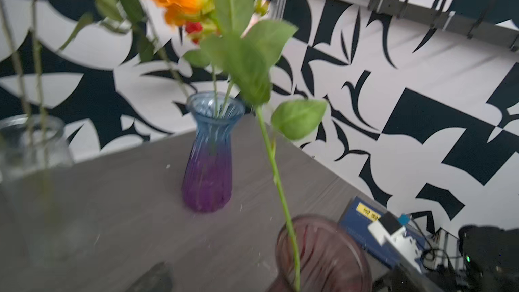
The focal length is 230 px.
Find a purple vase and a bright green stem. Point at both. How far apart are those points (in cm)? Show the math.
Purple vase: at (207, 188), depth ≈ 45.7 cm
Bright green stem: at (225, 110), depth ≈ 42.4 cm
Offset in the image plane ≈ 15.0 cm
Depth offset = 45.7 - 42.4 = 3.3 cm
Total distance = √(offset in the image plane² + depth offset²) = √(15.0² + 3.3²) = 15.4 cm
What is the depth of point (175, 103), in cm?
66.6
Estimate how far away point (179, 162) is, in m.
0.589
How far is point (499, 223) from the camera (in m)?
0.555
